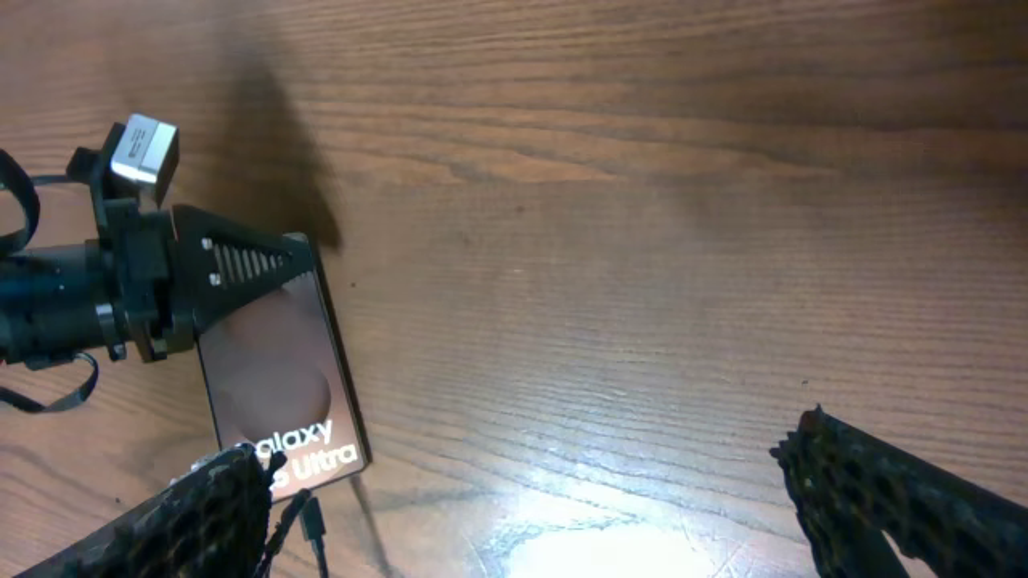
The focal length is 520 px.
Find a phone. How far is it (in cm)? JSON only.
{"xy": [273, 358], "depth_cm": 32.9}
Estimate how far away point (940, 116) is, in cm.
23.5
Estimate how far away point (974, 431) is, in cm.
22.2
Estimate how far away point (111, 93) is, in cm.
45.0
